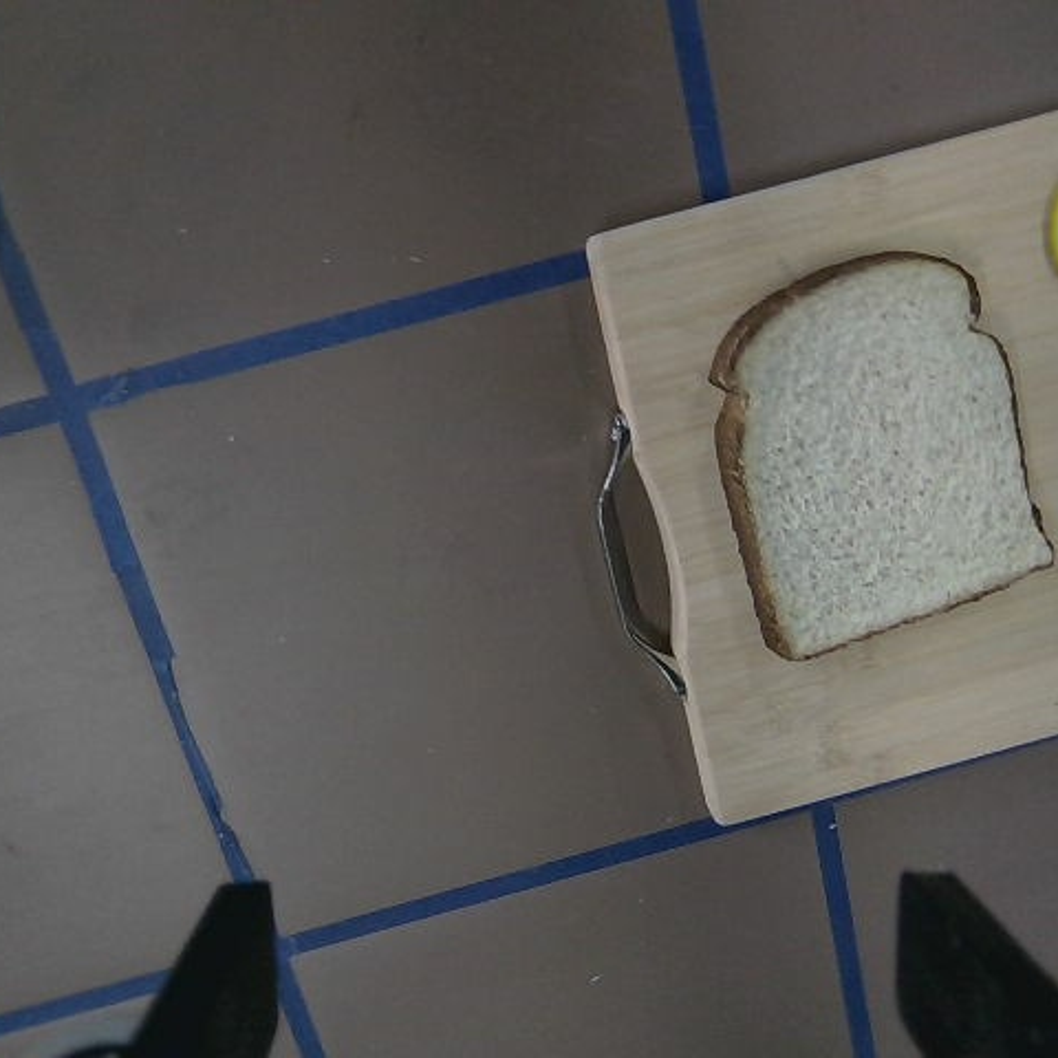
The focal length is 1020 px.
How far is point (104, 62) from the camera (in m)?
0.328
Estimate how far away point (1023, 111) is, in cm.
35.9
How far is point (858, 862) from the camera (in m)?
0.443
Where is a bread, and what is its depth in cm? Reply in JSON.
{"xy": [867, 441], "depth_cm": 36.3}
